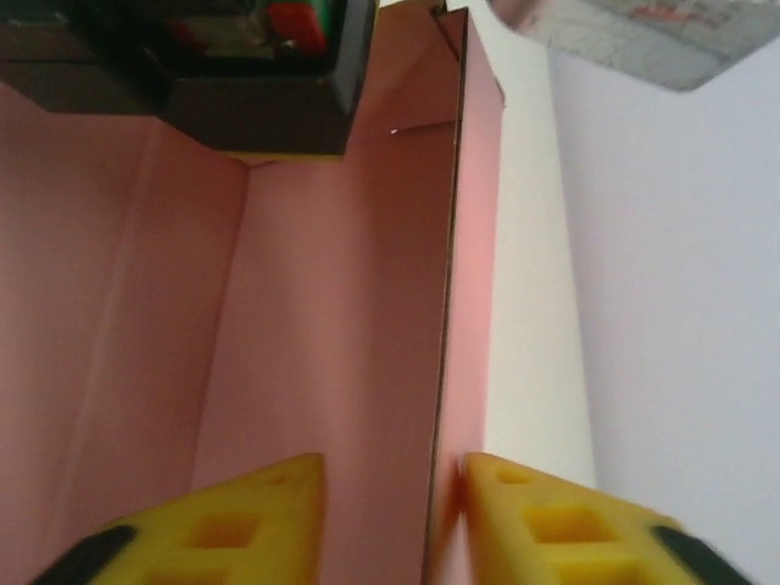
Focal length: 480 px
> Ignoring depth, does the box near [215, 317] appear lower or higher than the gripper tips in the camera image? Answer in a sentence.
In the camera image, the box near [215, 317] appears higher than the gripper tips.
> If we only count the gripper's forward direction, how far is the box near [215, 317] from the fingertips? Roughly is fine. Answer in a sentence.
The approach depth from the fingertips to the box near [215, 317] is about 3 inches.
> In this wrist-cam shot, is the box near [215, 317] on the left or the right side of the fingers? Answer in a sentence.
Horizontally, the box near [215, 317] is offset from the gripper to the left.
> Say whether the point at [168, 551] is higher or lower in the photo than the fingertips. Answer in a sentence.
In the photo, the point at [168, 551] appears lower than the fingertips.
